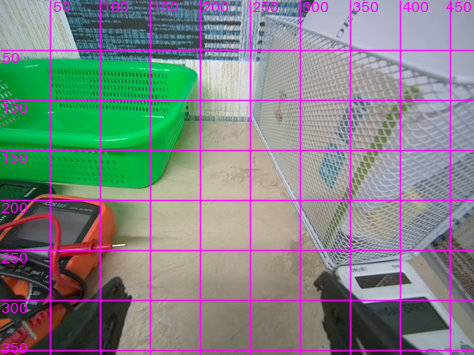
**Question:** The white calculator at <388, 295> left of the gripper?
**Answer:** nope

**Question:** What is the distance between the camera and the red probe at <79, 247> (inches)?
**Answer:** Roughly 6.4 inches from the viewpoint.

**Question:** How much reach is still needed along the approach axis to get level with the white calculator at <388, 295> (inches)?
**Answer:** About 2.0 inches along the axis.

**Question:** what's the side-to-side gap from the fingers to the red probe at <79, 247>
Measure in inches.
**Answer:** Close to 4.6 inches left.

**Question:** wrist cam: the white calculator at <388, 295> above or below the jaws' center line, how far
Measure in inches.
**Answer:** Around 3.1 inches down, I think.

